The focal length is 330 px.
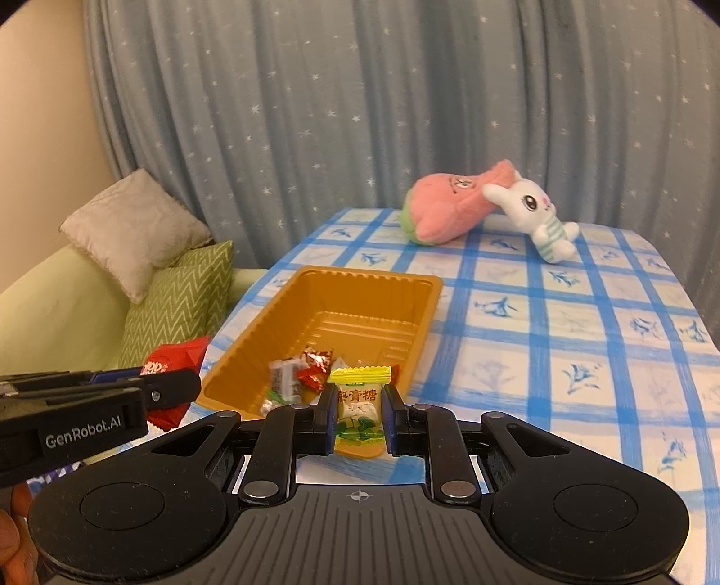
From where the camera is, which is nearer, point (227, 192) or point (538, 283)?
point (538, 283)

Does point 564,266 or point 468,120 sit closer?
point 564,266

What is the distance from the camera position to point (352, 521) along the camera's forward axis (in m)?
0.049

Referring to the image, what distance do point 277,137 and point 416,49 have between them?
18.40 inches

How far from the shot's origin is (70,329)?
2.677ft

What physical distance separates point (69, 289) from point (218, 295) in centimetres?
55.4

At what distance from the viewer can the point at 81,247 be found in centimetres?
83.8

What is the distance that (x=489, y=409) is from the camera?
33.6cm

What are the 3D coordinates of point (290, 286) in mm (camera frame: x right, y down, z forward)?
(-97, -35, 471)

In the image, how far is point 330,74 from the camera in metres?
0.707

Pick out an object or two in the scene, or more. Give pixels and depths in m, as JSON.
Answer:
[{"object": "yellow candy packet", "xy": [359, 403], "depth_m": 0.135}, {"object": "pink plush", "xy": [450, 207], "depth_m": 0.567}, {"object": "blue checked tablecloth", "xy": [585, 324], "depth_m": 0.405}, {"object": "white bunny plush", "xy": [536, 216], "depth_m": 0.499}]

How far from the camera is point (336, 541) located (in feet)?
0.145

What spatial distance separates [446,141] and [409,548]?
91.5 centimetres

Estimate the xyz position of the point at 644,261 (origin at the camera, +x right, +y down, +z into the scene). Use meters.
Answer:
(0.592, -0.103, 0.506)

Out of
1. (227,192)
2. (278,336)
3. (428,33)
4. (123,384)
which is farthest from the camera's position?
(227,192)

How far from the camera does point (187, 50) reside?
751mm

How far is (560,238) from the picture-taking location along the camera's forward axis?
50.6cm

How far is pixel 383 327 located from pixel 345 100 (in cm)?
62.7
